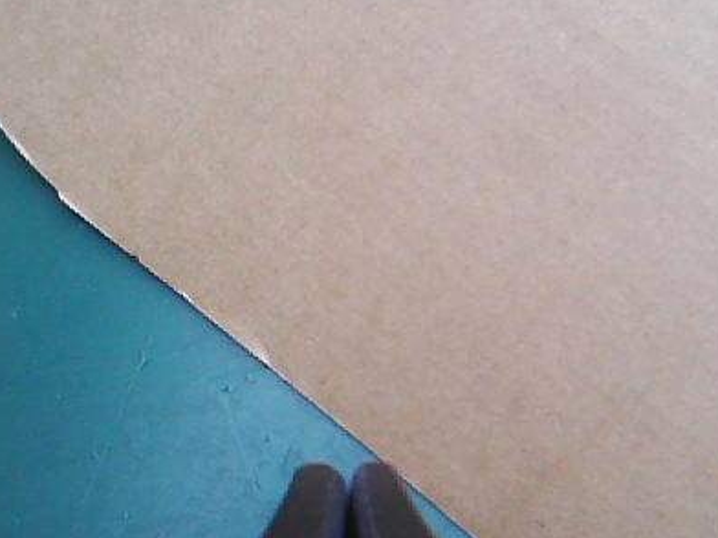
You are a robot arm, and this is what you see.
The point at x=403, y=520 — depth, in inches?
4.0
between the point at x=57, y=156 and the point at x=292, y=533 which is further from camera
point at x=57, y=156
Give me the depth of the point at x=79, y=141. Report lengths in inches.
8.6
